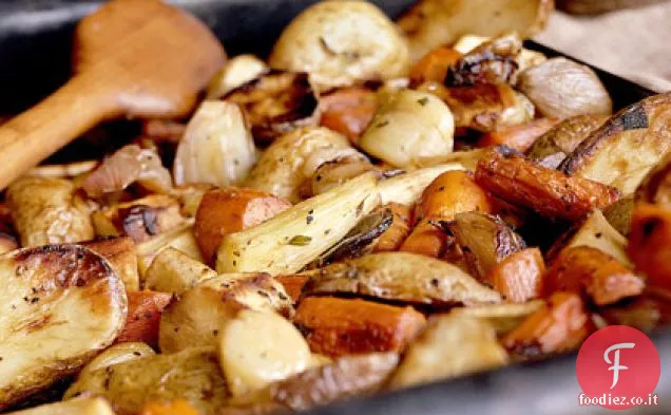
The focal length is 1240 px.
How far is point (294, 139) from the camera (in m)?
0.70
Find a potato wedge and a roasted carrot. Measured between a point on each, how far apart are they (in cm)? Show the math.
Potato wedge: at (400, 280), depth ~ 47.3 cm
Roasted carrot: at (541, 187), depth ~ 56.2 cm
Difference across the image ~ 7.8 cm
Depth difference = 56.2 - 47.3 = 8.9 cm
Total distance = sqrt(difference across the image**2 + depth difference**2) = sqrt(7.8**2 + 8.9**2) = 11.8 cm
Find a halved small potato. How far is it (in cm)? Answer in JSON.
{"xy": [260, 351], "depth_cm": 43.2}
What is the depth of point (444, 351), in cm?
40.4
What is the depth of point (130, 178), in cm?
72.1
